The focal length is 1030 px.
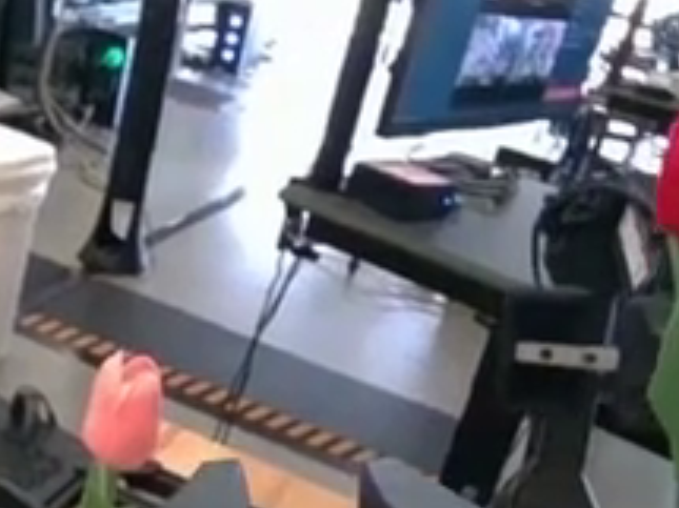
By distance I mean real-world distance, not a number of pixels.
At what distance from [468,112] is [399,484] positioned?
1422 millimetres

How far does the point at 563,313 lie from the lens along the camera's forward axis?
51.0 cm

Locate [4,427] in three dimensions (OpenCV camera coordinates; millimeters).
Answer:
(-484, 250, 1418)

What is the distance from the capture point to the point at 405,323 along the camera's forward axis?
3.740 m

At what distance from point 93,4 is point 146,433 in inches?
187.21

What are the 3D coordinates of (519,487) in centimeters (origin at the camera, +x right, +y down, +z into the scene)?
(13.0, 17.2, 76.0)

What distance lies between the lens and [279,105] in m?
5.774

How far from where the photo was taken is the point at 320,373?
316.5cm

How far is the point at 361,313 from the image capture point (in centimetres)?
373.5

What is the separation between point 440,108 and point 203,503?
1341 mm

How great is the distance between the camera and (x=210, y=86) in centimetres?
590.6

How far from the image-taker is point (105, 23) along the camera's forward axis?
4854 millimetres

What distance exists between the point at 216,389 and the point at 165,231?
4.013 ft

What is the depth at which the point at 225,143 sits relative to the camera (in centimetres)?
524.0

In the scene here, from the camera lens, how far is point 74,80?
15.805ft

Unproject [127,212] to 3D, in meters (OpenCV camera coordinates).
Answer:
(-0.765, -0.145, 3.645)

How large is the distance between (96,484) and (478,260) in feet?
3.210
